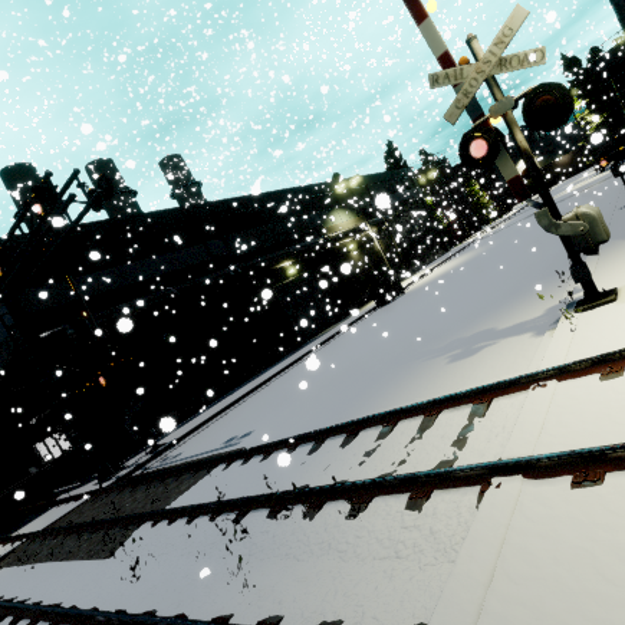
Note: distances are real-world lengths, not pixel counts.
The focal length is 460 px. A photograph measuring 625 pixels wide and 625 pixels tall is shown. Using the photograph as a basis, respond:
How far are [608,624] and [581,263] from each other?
6.70 metres

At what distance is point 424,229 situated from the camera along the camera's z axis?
5165 centimetres

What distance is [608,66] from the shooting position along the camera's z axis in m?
52.6

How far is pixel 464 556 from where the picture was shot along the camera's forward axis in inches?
139

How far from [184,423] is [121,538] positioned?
1290 centimetres

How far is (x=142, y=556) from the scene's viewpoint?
8.30m

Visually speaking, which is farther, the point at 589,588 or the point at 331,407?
the point at 331,407

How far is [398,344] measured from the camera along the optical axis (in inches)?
608

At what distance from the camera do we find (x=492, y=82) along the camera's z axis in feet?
25.7

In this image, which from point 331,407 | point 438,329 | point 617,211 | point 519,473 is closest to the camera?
point 519,473

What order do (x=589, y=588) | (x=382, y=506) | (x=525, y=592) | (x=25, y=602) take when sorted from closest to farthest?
(x=589, y=588), (x=525, y=592), (x=382, y=506), (x=25, y=602)

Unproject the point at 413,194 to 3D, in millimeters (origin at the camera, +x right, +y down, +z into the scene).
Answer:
(11765, -13534, 52679)

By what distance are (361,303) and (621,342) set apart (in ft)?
104

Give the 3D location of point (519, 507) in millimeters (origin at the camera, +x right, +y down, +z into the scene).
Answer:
(1784, 1678, 3807)

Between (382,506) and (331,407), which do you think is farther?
(331,407)

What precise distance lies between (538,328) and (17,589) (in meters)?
12.0

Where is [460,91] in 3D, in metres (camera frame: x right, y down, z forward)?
(2.64, -3.91, 8.07)

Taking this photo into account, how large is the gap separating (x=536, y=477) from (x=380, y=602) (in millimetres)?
1770

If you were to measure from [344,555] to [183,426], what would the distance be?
18307 millimetres

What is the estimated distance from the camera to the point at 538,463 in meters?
4.06

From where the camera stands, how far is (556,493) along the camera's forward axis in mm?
3739

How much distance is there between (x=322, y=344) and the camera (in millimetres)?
26788

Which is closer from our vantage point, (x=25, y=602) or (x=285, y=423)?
(x=25, y=602)
